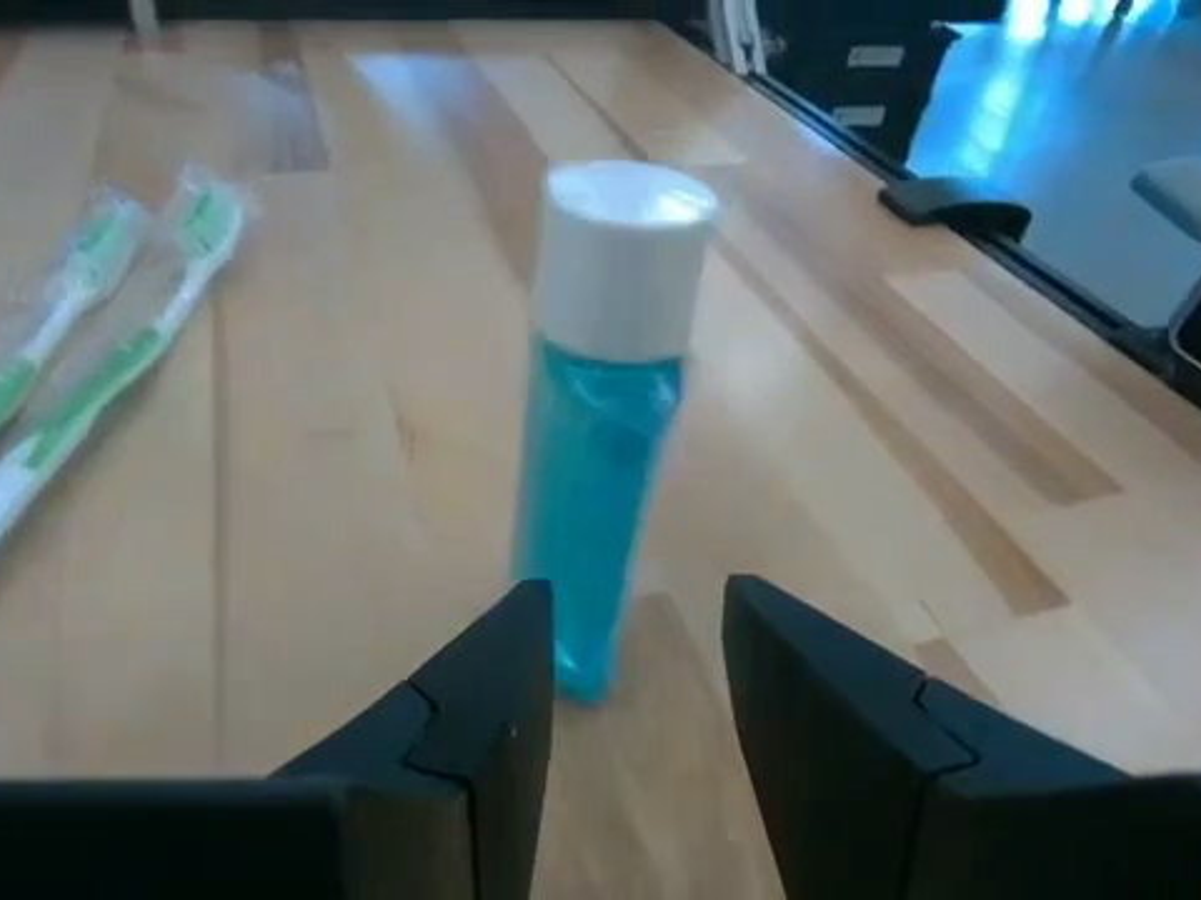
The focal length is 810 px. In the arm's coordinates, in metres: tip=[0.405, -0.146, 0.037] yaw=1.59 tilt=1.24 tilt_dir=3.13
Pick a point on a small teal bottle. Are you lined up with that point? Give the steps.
Small teal bottle: at (606, 426)
Spot straight below the gripper: (612, 780)
Gap right in the picture ~ -0.007 m
Gap up in the picture ~ 0.017 m
Picture right, in the arm's axes = (cos(yaw), sin(yaw)) = (cos(1.59), sin(1.59)) = (-0.019, 1.000)
Picture up, in the arm's axes = (-sin(yaw), cos(yaw)) = (-1.000, -0.019)
Move = gap right * picture right + gap up * picture up = -0.007 * (-0.019, 1.000) + 0.017 * (-1.000, -0.019) = (-0.017, -0.007) m
New position = tip + move = (0.405, -0.146) + (-0.017, -0.007) = (0.388, -0.153) m
Length of the move = sqrt((-0.017)**2 + (-0.007)**2) = 0.018 m
Lined up (within 0.02 m)? 0.018 < 0.02, so yes
